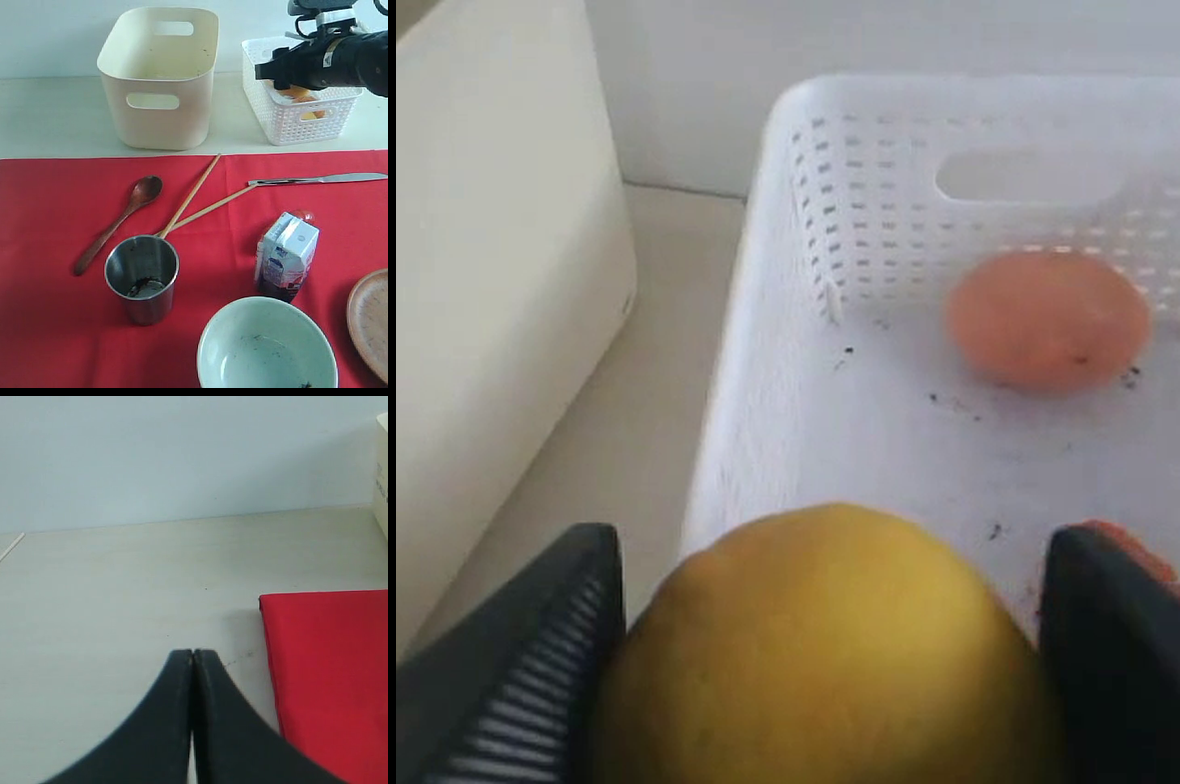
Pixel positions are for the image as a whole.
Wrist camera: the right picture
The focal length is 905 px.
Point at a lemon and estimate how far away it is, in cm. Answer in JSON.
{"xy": [824, 689], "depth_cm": 8.3}
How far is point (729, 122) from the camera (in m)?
0.325
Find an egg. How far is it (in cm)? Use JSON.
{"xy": [1050, 315], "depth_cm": 26.6}
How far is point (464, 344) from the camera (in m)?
0.219
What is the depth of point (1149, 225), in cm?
27.2
